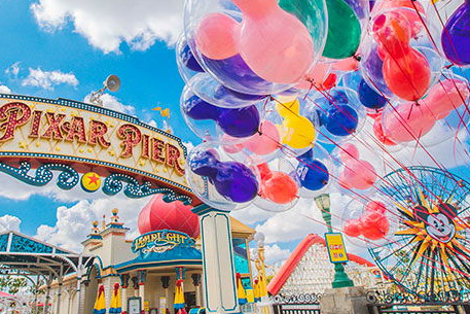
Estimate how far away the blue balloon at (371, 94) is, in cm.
296.9
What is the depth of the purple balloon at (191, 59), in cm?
248.6
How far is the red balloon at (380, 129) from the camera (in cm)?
333.2
